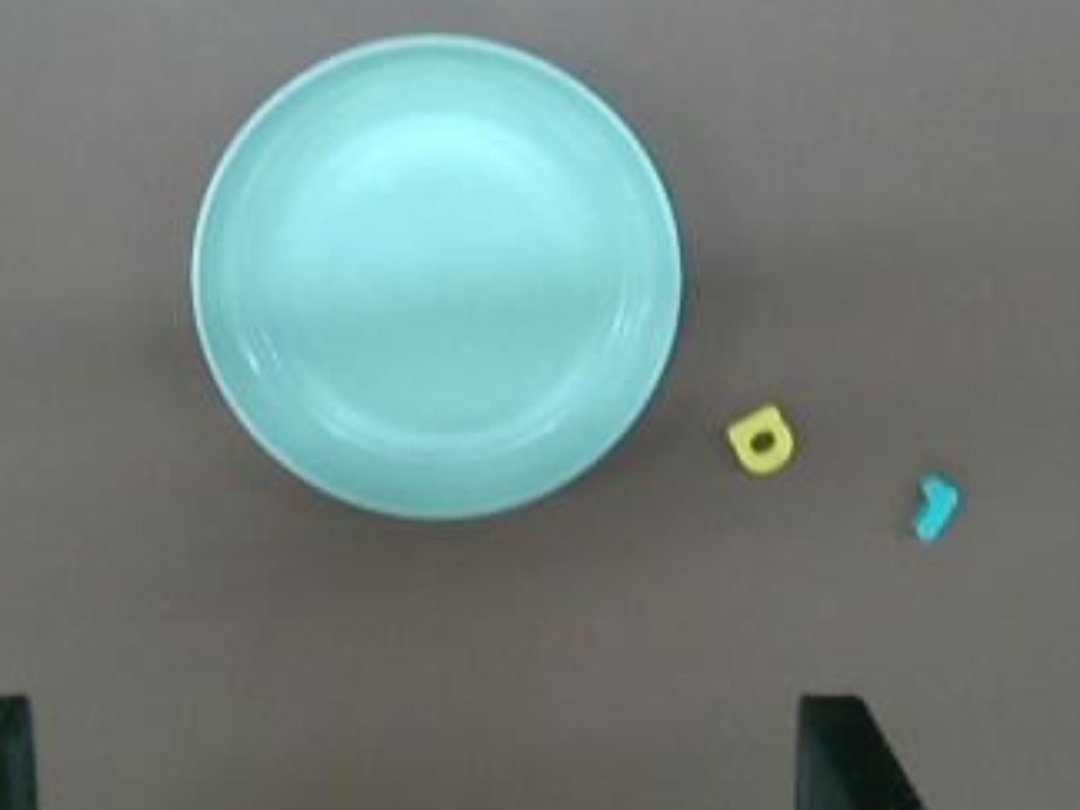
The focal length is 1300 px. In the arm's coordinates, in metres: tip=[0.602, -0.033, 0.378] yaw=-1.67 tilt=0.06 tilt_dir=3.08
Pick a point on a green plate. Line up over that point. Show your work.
Green plate: at (435, 238)
Where the gripper would land: (474, 244)
Offset right in the image ~ -0.016 m
Offset up in the image ~ 0.003 m
Image right, in the arm's axes = (cos(yaw), sin(yaw)) = (cos(-1.67), sin(-1.67)) = (-0.099, -0.995)
Image up, in the arm's axes = (-sin(yaw), cos(yaw)) = (0.995, -0.099)
Move = offset right * image right + offset up * image up = -0.016 * (-0.099, -0.995) + 0.003 * (0.995, -0.099) = (0.005, 0.016) m
Target = tip + move = (0.602, -0.033) + (0.005, 0.016) = (0.607, -0.017) m
Length of the move = sqrt(0.005**2 + 0.016**2) = 0.017 m
Lined up before moving (within 0.02 m)? 0.017 < 0.02, so yes
